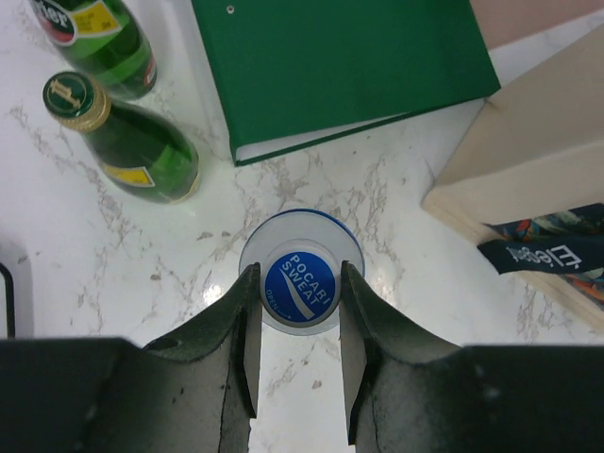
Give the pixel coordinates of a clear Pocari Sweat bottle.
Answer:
[300, 286]

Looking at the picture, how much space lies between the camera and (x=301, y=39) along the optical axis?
0.33m

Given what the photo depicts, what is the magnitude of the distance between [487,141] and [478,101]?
0.220 ft

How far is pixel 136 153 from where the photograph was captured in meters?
0.24

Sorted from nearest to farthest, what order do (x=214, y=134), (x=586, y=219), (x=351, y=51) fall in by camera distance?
(x=586, y=219) → (x=351, y=51) → (x=214, y=134)

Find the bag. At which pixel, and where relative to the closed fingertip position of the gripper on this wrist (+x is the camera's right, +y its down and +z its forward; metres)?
(538, 160), offset (0.148, -0.061, 0.082)

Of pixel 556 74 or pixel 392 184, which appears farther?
pixel 392 184

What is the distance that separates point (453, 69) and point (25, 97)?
16.91 inches

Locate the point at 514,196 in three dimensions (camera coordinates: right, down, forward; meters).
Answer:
(0.158, -0.024, 0.280)

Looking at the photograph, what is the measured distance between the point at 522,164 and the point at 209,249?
10.85 inches

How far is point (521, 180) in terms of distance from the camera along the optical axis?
0.26 m

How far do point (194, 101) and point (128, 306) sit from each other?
21.4cm

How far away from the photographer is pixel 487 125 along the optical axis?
0.38 m

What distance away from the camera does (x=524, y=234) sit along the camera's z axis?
0.31 meters

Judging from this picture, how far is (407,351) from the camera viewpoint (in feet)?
0.22

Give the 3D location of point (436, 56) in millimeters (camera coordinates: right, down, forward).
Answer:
(129, -172, 368)

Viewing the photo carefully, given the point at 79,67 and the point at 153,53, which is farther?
the point at 153,53

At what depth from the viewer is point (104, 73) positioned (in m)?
0.31

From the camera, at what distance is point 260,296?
13.0 cm
